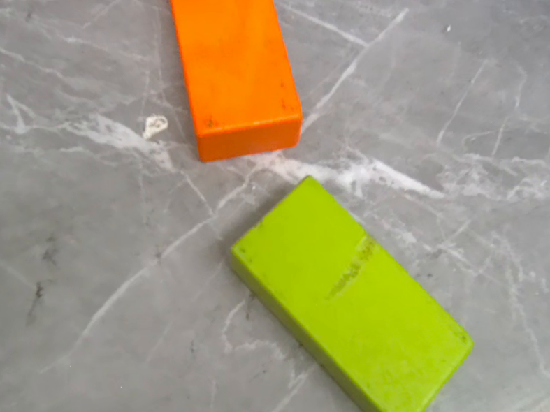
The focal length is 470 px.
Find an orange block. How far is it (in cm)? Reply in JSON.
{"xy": [234, 54], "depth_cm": 12.8}
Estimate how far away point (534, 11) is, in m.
0.163
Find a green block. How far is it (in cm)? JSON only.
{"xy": [365, 318], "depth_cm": 11.4}
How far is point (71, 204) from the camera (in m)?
0.126
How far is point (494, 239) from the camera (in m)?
0.137
